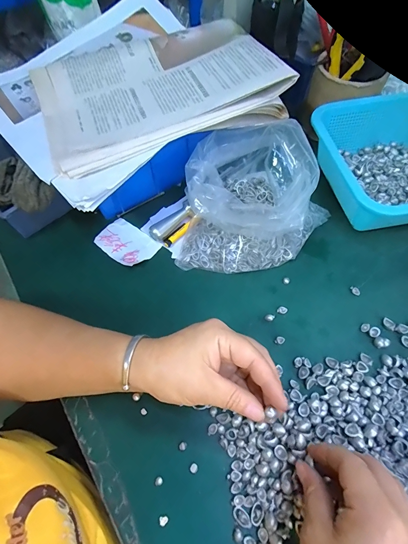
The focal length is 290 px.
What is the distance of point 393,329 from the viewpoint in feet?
1.021

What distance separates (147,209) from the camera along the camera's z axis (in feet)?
1.373

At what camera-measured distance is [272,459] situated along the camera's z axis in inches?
10.08

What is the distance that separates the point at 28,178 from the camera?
1.073 ft

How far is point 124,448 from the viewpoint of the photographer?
26.5 cm

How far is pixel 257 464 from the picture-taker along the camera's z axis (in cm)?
25.4

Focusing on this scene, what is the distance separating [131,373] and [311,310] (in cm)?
20.5

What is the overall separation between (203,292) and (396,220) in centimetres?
25.9

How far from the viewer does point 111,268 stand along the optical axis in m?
0.353

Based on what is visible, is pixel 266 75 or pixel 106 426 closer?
pixel 106 426

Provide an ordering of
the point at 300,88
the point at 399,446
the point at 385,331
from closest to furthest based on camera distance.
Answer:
the point at 399,446 < the point at 385,331 < the point at 300,88

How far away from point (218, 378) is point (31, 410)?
37.6 cm

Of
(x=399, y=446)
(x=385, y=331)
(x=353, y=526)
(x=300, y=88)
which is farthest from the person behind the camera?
(x=300, y=88)

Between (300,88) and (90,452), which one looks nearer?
(90,452)

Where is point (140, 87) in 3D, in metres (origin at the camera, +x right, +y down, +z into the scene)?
(-0.077, -0.225, 0.355)

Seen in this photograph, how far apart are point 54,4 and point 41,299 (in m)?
1.400

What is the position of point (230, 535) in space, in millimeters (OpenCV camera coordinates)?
(21, 211, 234)

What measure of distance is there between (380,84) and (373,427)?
42.1cm

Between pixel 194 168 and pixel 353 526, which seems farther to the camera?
pixel 194 168

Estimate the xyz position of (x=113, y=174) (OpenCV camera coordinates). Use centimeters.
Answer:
(-9.4, -10.2, 30.3)

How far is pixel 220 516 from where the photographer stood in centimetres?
24.0

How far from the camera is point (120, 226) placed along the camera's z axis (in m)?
0.384

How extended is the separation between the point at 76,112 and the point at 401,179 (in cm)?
43.3
